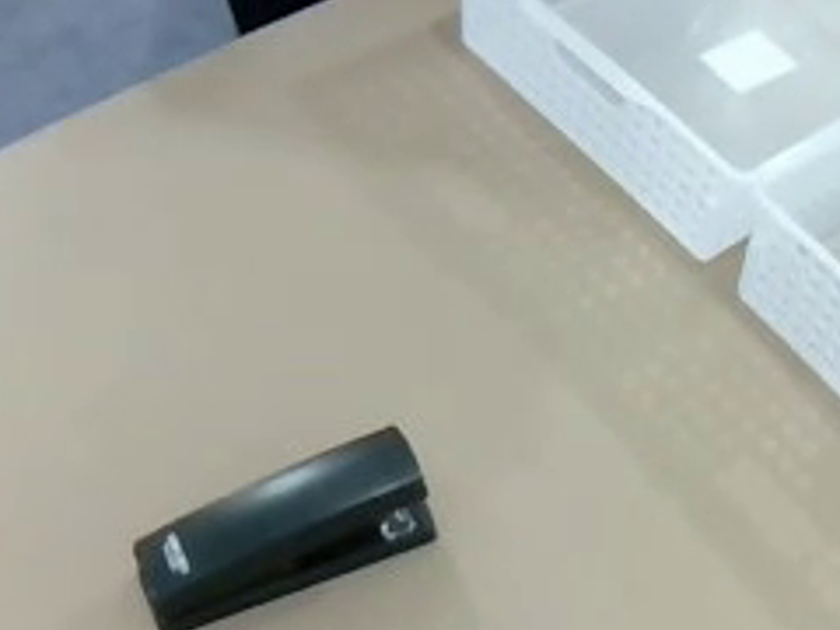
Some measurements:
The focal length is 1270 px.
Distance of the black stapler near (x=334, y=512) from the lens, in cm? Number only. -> 47.7
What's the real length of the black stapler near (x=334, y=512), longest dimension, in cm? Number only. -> 11.5
